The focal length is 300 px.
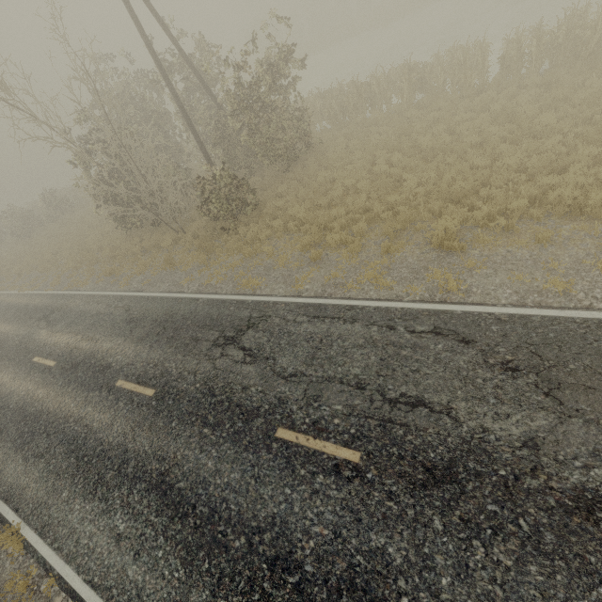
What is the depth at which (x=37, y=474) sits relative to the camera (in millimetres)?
7910

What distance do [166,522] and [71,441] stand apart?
4.37 m

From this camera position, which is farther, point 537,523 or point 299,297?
point 299,297

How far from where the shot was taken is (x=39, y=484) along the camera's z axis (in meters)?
7.65

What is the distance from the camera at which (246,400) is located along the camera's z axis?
696 centimetres

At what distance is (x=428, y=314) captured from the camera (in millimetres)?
6844

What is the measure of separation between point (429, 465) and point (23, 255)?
3127 cm

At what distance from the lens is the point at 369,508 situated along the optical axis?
476cm

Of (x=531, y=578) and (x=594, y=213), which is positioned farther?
(x=594, y=213)

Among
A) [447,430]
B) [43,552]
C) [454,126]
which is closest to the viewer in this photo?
[447,430]

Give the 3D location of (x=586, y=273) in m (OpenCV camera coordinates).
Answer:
(5.99, -0.58, 6.32)

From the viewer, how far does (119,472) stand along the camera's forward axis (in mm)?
6957

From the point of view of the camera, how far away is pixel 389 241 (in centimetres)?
930

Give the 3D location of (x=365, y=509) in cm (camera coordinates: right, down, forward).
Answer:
(102, 330, 477)

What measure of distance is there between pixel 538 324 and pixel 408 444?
11.3 feet

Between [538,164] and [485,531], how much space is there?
32.2 ft

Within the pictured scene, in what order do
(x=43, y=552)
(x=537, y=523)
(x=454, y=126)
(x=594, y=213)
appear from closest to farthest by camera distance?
(x=537, y=523)
(x=43, y=552)
(x=594, y=213)
(x=454, y=126)

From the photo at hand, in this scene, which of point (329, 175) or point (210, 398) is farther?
point (329, 175)

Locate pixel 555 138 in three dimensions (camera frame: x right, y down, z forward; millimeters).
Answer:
(7799, -4974, 9227)

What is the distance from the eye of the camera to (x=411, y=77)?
1488 cm

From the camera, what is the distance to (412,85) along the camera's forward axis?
16.4 metres

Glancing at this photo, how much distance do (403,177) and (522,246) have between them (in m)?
5.53

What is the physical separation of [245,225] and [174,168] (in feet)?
19.3
